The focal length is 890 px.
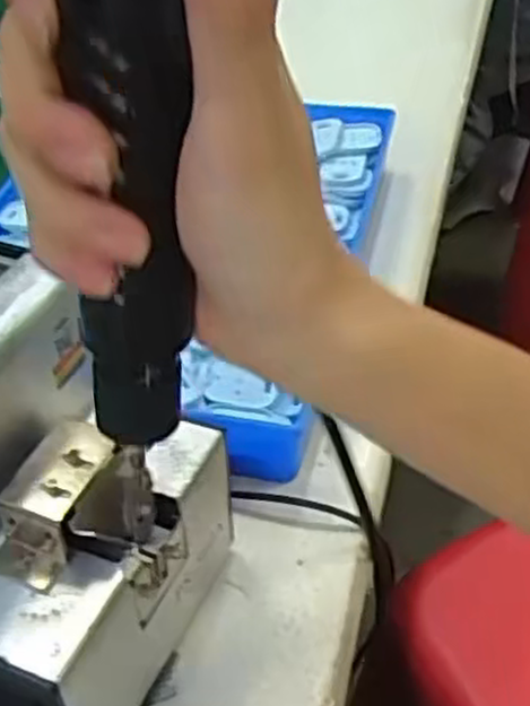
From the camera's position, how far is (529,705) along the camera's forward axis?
693mm

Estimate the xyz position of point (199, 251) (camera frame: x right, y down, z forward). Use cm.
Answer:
(-1.7, -2.5, 22.8)

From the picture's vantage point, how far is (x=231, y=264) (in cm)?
22.3

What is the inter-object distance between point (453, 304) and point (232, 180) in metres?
1.40

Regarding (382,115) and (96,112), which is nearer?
(96,112)

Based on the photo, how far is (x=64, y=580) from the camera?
0.30 meters

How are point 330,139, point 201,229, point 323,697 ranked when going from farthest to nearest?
point 330,139 → point 323,697 → point 201,229

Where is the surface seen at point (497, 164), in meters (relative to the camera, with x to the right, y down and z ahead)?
(0.478, -0.385, 1.894)

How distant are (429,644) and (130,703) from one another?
410 millimetres

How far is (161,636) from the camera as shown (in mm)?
371

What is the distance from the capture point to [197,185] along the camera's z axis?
0.22 m

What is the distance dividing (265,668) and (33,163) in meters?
0.24

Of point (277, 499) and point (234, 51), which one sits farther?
point (277, 499)

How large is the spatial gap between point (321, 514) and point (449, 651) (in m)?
0.34

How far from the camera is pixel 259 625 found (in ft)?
1.24

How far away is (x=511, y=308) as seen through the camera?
4.904 ft

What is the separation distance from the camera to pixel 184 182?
0.22 metres

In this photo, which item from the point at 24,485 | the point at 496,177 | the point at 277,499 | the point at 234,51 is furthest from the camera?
the point at 496,177

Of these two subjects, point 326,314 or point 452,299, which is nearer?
point 326,314

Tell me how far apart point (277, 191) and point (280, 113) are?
18mm

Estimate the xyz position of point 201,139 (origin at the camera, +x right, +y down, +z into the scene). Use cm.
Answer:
(-1.5, -4.9, 21.0)

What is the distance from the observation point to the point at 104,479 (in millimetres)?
312

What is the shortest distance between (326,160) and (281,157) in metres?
0.41
